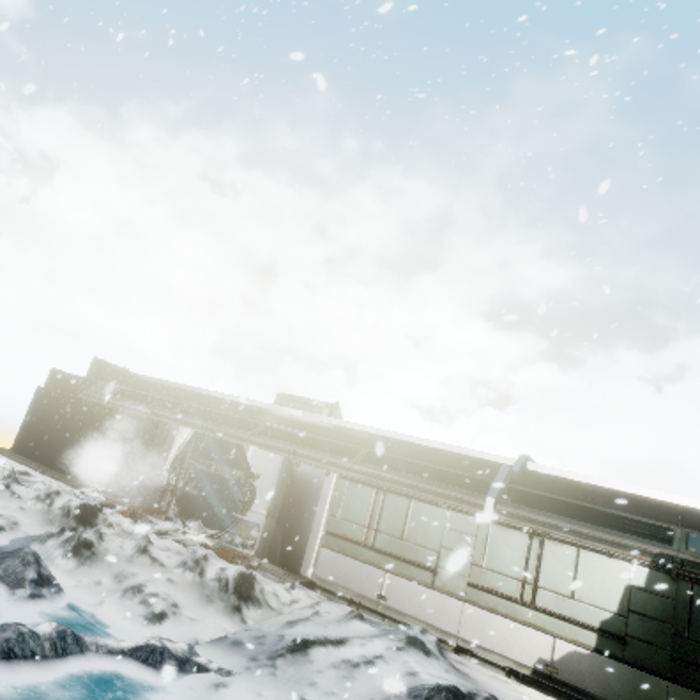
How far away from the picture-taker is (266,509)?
15.7 meters

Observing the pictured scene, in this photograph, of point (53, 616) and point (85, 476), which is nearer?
point (53, 616)

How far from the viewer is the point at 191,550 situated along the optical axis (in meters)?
12.8

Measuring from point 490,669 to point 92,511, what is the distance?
9868mm

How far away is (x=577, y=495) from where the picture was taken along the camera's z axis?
15.2 meters

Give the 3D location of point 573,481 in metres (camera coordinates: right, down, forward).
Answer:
(5.51, 3.32, 15.81)

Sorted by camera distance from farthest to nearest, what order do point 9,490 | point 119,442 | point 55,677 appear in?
point 119,442 → point 9,490 → point 55,677

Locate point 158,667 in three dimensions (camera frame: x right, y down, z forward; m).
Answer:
(-3.01, 4.87, 8.73)

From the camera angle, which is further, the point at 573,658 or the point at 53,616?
the point at 573,658

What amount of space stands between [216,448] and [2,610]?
1873cm

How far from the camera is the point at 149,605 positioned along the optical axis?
10.6 meters

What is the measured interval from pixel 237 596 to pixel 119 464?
8.75m

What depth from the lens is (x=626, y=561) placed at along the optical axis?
40.5 feet

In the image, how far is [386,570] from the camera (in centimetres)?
1405

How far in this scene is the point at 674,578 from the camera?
1196 centimetres

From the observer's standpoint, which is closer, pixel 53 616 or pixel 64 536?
pixel 53 616

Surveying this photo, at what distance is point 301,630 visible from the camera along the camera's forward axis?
37.2ft

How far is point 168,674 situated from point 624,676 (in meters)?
8.33

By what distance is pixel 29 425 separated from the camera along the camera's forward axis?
21.4m

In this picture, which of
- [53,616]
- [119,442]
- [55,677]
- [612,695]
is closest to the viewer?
[55,677]

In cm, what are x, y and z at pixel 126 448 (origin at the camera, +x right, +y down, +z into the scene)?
(-776, 341, 1877)

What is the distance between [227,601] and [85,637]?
3595 millimetres

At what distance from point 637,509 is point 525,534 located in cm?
324
